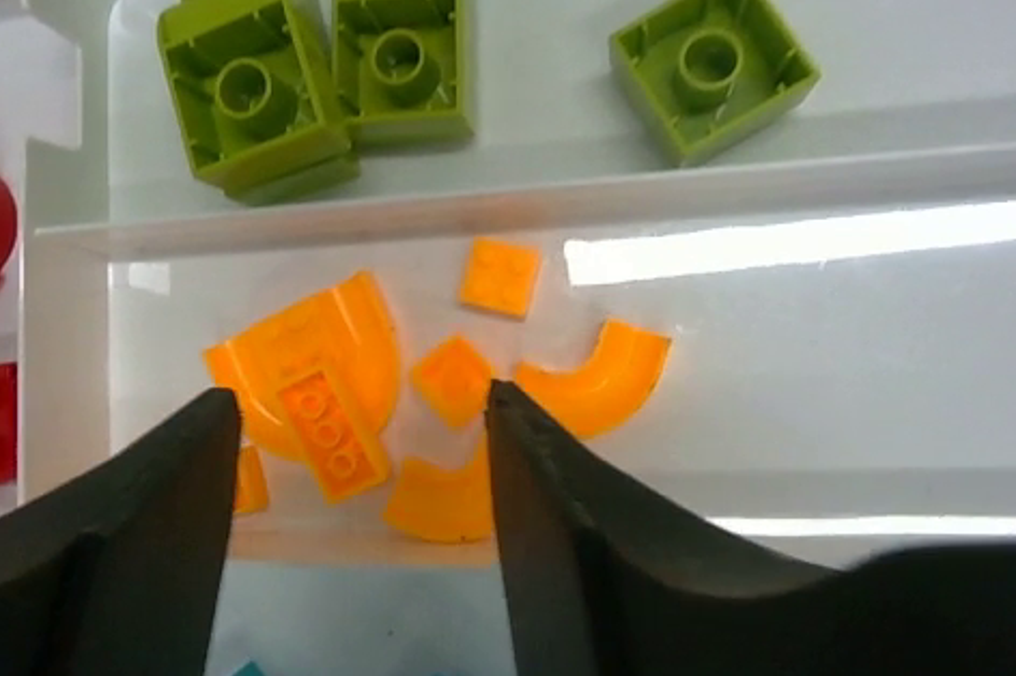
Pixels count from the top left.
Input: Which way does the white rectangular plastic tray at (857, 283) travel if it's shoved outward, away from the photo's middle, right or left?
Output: right
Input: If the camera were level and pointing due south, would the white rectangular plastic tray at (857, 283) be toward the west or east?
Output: west
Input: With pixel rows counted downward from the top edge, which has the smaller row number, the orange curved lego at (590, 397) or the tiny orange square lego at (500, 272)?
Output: the tiny orange square lego
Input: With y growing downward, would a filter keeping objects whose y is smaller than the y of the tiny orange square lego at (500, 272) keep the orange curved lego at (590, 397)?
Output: no
